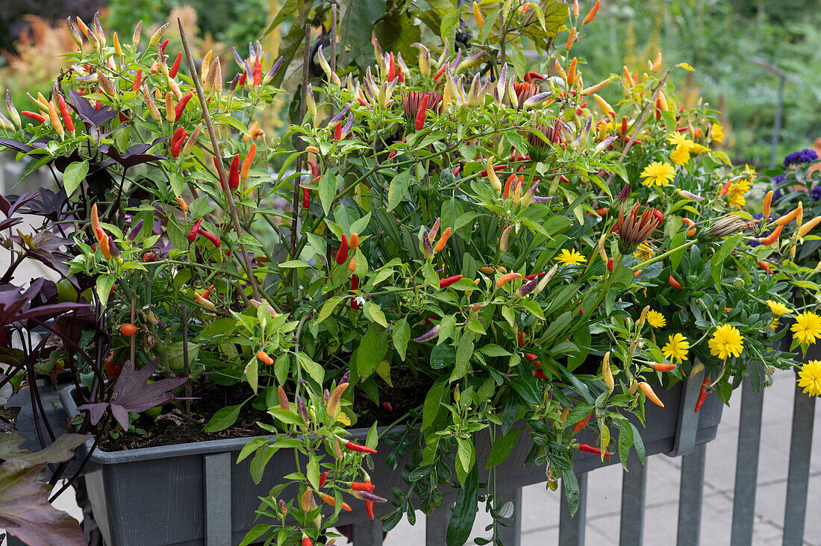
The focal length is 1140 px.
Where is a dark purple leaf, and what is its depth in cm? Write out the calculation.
Position in the image: (136, 393)
Edge pixels: (78, 409), (186, 377)
Size in the image = sqrt((186 - 78)**2 + (409 - 377)**2) = 113 px
Actual size ~ 10.9 cm
Distance from the camera = focal length * actual size / size in the image = 1140 * 10.9 / 113 = 110.0 cm
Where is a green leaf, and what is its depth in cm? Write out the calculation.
Position in the image: (371, 350)
Edge pixels: (361, 377), (379, 327)
Size in the image = sqrt((379 - 361)**2 + (377 - 327)**2) = 53 px
Actual size ~ 5.2 cm
Distance from the camera = focal length * actual size / size in the image = 1140 * 5.2 / 53 = 111.8 cm
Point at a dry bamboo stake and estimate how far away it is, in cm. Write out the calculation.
Position in the image: (219, 165)
Edge pixels: (179, 19), (255, 298)
Size in the image = sqrt((255 - 179)**2 + (298 - 19)**2) = 289 px
Actual size ~ 28.0 cm
Distance from the camera = focal length * actual size / size in the image = 1140 * 28.0 / 289 = 110.4 cm
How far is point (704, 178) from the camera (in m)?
1.496
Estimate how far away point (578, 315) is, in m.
1.207
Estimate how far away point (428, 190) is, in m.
1.186
